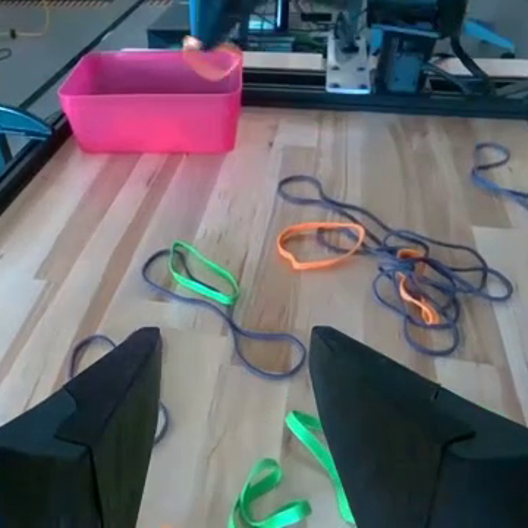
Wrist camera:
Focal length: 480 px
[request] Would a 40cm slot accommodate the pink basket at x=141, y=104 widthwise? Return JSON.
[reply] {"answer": true}
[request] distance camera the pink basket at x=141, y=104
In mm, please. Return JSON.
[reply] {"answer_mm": 460}
